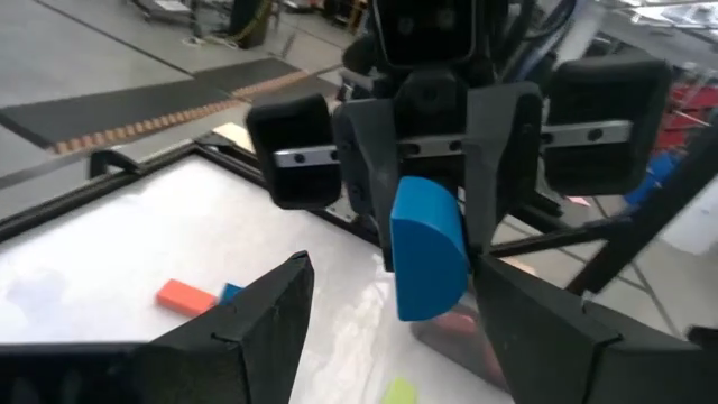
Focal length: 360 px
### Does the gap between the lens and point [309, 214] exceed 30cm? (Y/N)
Y.

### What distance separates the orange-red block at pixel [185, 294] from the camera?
About 42.5cm.

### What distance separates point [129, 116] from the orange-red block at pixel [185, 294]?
About 227.2cm.

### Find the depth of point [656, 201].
About 48.2cm.

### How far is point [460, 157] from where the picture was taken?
About 18.1cm.

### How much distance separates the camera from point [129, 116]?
About 222.2cm.

